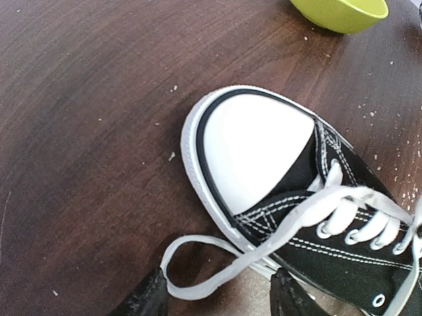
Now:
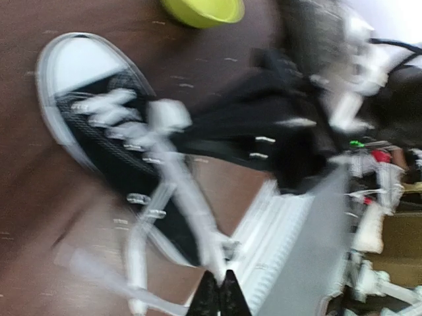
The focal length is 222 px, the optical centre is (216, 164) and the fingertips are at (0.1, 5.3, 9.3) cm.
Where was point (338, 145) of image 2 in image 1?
out of view
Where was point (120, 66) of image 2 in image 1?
[312, 124]
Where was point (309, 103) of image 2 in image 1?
out of view
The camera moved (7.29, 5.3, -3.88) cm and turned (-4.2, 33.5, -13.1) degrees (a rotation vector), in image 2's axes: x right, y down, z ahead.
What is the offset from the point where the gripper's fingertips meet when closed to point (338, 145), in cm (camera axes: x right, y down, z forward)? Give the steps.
In image 1: out of view, so can't triangulate
Depth ≈ 11.7 cm
Right of the camera ≈ 7.2 cm
Down from the camera ≈ -1.1 cm
Offset = (right, down, depth) − fingertips = (7.2, -1.1, 11.7) − (0.1, 5.3, 9.3) = (7.1, -6.4, 2.4) cm
If I closed now, would that point be between the fingertips? no
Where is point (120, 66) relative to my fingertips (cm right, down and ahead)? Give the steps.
In image 1: (312, 124)
Lens distortion: too large to triangulate
Depth ≈ 16.5 cm
Right of the camera ≈ -8.2 cm
Down from the camera ≈ -8.4 cm
Offset = (right, down, depth) − fingertips = (-8.2, -8.4, 16.5) − (0.1, 5.3, 9.3) = (-8.3, -13.7, 7.2) cm
If I closed now, would that point be between the fingertips? no
